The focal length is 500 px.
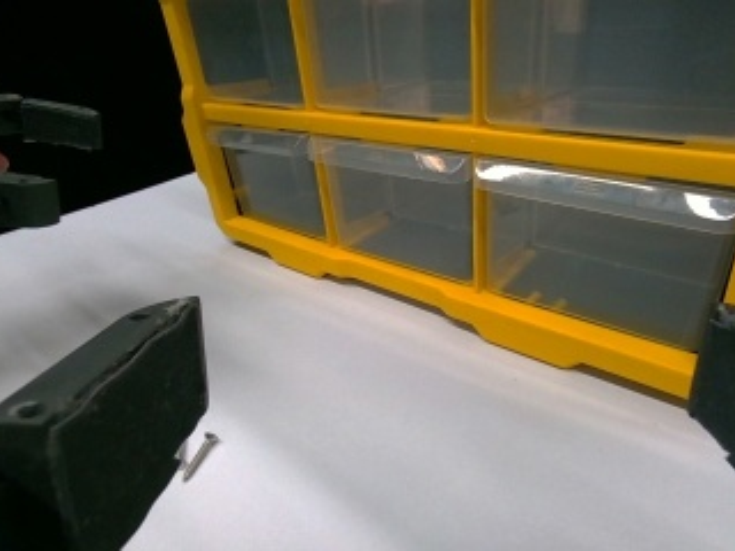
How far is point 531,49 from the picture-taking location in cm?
21.1

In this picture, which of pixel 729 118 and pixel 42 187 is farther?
pixel 42 187

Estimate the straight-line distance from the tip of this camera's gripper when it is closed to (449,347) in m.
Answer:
0.18

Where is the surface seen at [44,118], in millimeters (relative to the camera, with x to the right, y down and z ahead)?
(-192, -94, 308)

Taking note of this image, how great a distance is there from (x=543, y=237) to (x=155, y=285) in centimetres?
29.8

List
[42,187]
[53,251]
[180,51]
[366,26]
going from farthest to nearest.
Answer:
1. [53,251]
2. [180,51]
3. [366,26]
4. [42,187]

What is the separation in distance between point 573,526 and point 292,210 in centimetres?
28.0

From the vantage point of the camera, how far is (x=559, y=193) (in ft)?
0.71

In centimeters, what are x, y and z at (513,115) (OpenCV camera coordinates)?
(6.8, -7.4, 22.7)

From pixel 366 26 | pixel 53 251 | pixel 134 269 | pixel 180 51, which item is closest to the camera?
pixel 366 26

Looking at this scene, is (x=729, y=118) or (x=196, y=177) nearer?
(x=729, y=118)

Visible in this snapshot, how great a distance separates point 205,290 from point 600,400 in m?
0.28

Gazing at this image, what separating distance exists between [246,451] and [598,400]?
0.555 feet

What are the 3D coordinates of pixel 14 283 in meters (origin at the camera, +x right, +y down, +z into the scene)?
(-0.296, 0.007, 0.436)

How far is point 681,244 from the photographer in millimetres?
204

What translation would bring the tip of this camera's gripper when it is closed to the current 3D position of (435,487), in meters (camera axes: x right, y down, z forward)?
(0.013, 0.082, 0.095)

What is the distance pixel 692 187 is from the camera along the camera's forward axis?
0.19 m

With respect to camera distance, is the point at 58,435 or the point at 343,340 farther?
the point at 343,340

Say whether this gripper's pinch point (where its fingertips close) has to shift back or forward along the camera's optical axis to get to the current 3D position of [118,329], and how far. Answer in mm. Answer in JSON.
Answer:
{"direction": "back", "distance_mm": 32}

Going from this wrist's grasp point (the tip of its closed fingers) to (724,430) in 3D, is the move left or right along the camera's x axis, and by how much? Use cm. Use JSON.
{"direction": "right", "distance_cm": 4.3}

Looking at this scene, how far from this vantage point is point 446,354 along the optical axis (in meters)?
0.28

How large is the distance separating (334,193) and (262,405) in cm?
14.6

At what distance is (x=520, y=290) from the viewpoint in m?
0.27

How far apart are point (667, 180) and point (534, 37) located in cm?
8.1

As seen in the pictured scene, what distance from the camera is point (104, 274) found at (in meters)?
0.43

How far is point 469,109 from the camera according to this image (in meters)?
0.24

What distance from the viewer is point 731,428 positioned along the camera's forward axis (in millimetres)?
77
